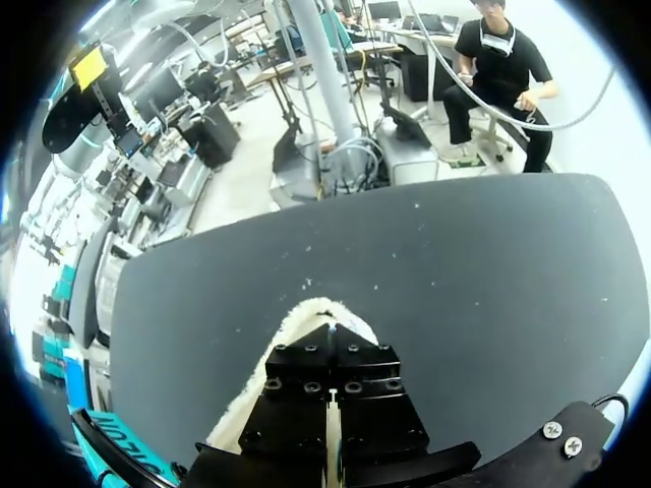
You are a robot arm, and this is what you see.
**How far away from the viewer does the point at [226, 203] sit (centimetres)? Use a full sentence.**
The estimated depth of the point at [226, 203] from the camera is 149.1 centimetres.

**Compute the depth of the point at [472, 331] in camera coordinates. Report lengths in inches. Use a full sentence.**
The distance between the lens and the point at [472, 331] is 5.8 inches.

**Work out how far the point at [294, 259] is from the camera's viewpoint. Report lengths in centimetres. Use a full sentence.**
The camera is separated from the point at [294, 259] by 22.6 centimetres.

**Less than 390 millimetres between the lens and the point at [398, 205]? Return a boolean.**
True

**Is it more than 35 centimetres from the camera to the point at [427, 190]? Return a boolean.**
False

